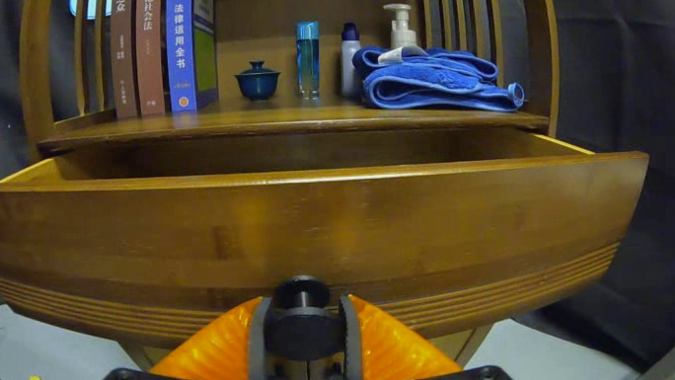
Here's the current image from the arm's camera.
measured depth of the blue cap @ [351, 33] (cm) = 46
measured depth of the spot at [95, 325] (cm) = 13
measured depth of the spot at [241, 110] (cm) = 36
